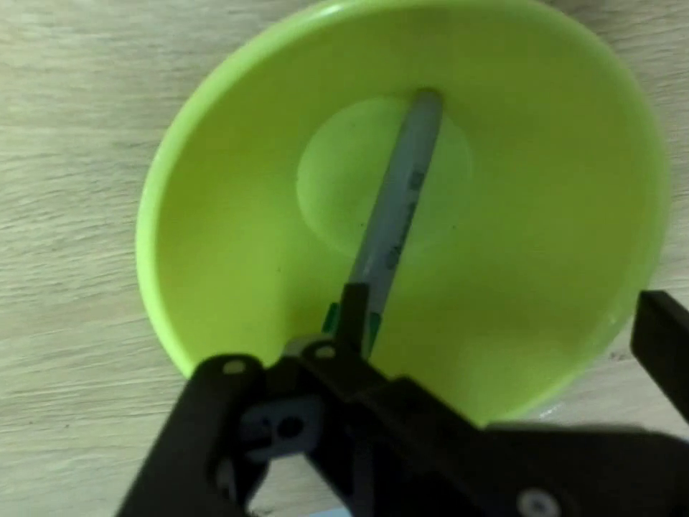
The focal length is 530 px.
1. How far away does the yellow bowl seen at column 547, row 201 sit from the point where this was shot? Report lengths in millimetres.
200 mm.
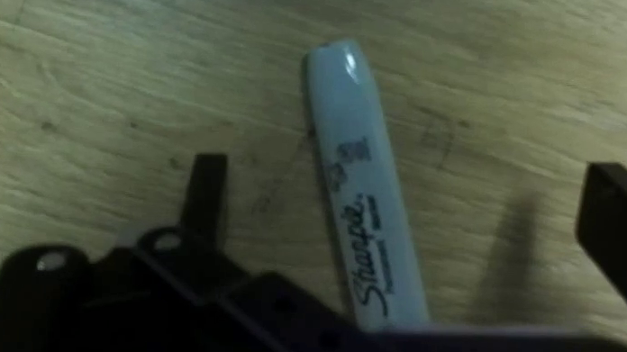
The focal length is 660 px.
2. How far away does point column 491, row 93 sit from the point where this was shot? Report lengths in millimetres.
195 mm.
